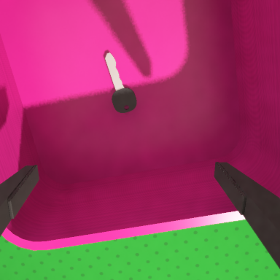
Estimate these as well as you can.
From the key at (121, 92) to the bin at (147, 153) it is 0.06 metres.
The key at (121, 92) has a depth from the camera of 0.22 metres.
The photo places pixel (231, 40) at a depth of 0.21 metres.
